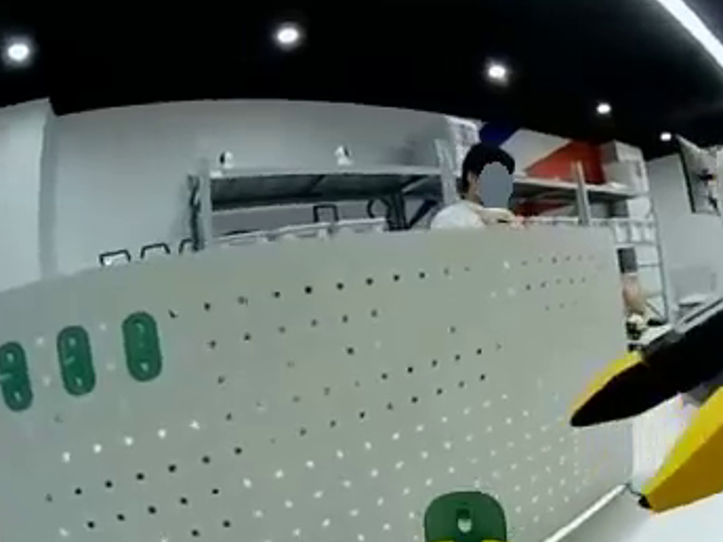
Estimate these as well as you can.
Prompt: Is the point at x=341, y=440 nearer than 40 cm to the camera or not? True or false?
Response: True

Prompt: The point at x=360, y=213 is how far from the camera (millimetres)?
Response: 3209 mm

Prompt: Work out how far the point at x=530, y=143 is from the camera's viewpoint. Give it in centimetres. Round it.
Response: 422 cm

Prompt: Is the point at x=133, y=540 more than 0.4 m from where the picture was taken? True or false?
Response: False

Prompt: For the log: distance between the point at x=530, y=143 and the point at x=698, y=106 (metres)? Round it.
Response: 2.19 m

